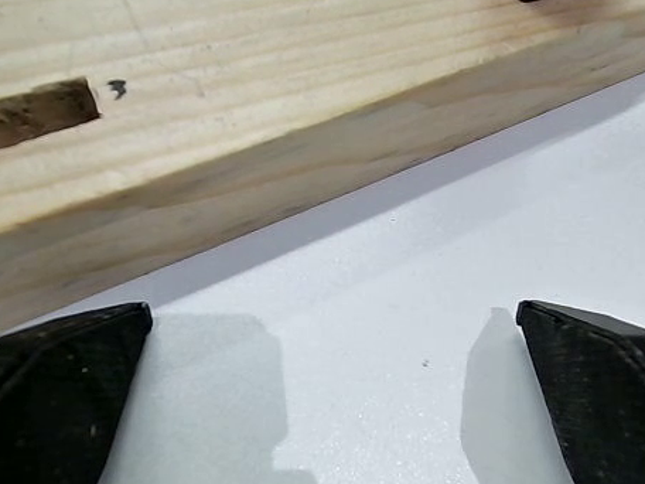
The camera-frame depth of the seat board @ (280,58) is 11 cm.
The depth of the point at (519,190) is 13 cm.
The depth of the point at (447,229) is 12 cm.
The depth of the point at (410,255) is 12 cm.
